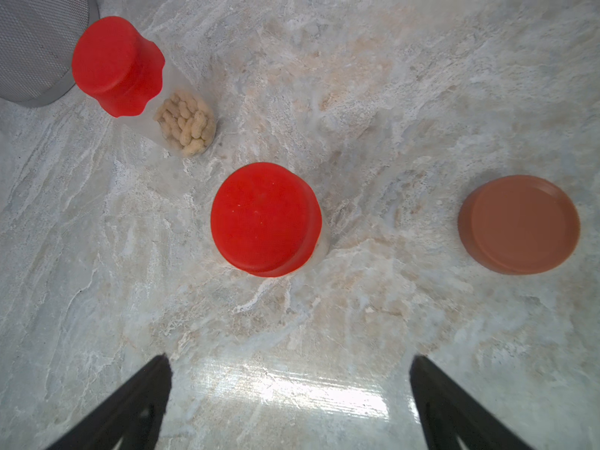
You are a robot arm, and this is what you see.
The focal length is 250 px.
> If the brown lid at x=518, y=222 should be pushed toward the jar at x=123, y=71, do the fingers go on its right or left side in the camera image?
right
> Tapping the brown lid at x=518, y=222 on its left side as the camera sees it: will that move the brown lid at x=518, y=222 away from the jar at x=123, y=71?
yes
